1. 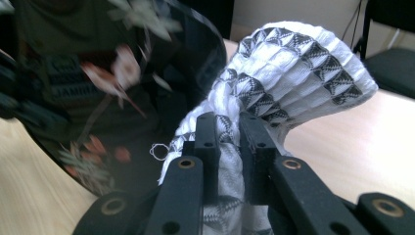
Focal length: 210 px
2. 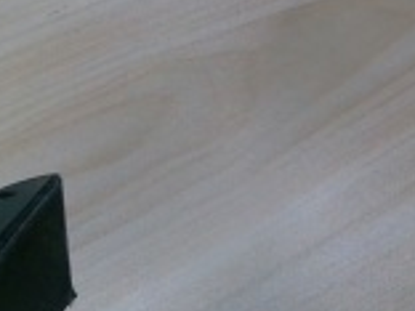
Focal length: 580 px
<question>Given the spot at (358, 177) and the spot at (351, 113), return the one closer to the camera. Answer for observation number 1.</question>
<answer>spot at (358, 177)</answer>
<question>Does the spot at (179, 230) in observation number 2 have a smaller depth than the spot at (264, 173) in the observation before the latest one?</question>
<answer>no</answer>
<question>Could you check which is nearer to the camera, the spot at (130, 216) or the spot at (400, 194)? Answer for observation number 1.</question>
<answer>spot at (130, 216)</answer>
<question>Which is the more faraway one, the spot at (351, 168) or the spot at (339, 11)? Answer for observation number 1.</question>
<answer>spot at (339, 11)</answer>
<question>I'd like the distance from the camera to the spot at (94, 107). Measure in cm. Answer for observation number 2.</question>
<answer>17.2</answer>
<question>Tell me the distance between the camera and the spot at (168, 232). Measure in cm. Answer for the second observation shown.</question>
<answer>15.1</answer>
